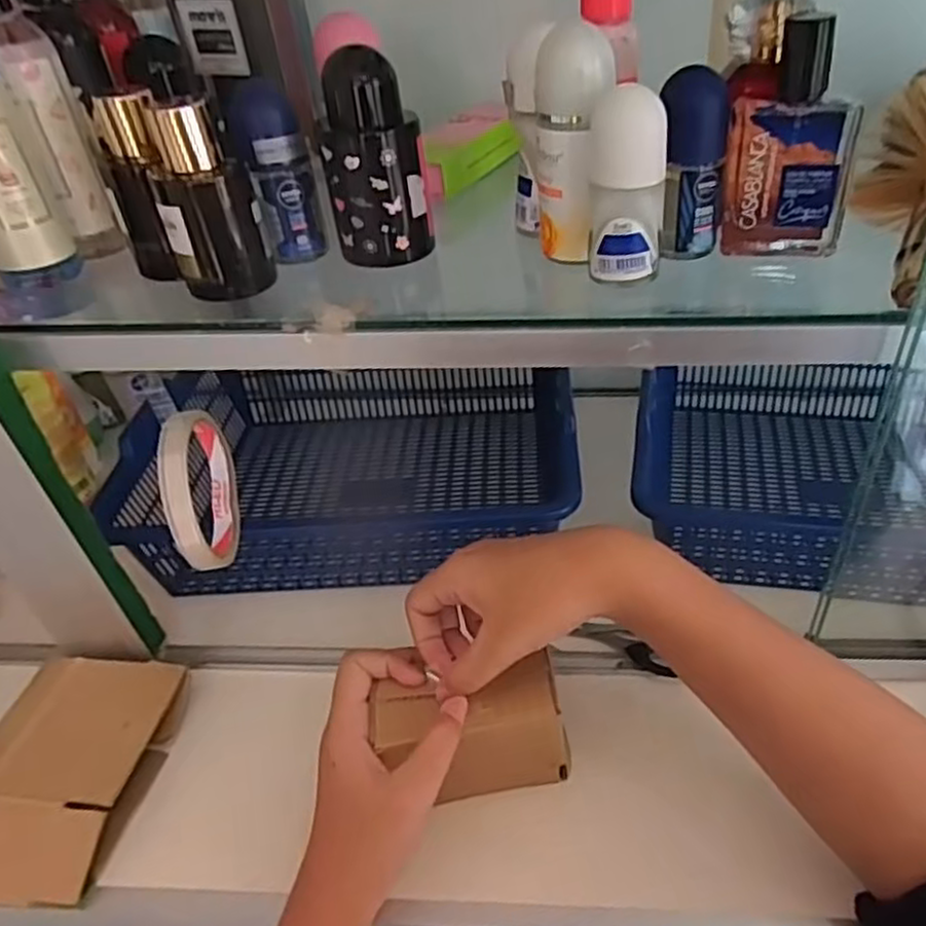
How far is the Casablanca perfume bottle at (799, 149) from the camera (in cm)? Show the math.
Endpoints: (806, 10), (789, 254)
Actual size ≈ 12.1 cm
Apparent size = √((806 − 789)² + (254 − 10)²) = 245 px
Focal length ≈ 730 px
Depth = focal length × actual size ÷ apparent size = 730 × 12.1 ÷ 245 = 36.1 cm
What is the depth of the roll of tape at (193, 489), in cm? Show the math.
Endpoints: (185, 410), (213, 570)
Actual size ≈ 9.3 cm
Apparent size = √((213 − 185)² + (570 − 410)²) = 162 px
Depth = focal length × actual size ÷ apparent size = 730 × 9.3 ÷ 162 = 41.9 cm
